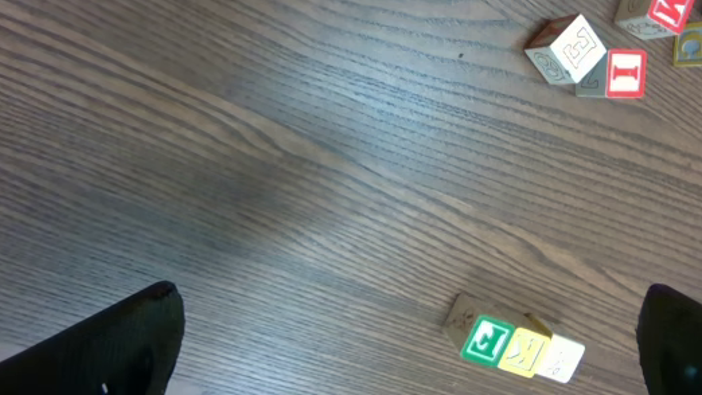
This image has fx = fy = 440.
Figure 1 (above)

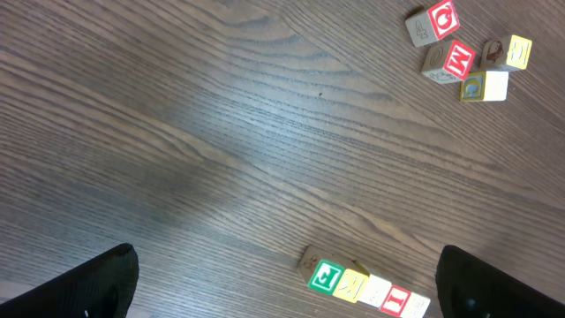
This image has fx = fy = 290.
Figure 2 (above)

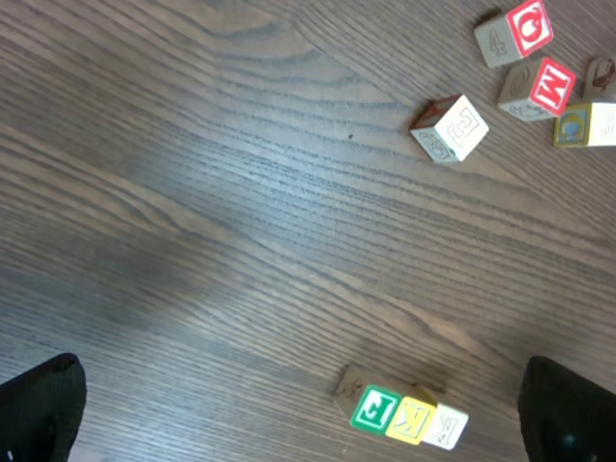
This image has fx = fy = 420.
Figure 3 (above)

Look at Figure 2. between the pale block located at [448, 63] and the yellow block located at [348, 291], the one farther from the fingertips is the pale block.
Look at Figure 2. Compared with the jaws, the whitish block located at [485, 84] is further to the right in the image.
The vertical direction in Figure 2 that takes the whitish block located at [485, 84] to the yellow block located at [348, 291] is down.
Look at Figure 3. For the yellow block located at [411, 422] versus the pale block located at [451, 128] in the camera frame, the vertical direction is down.
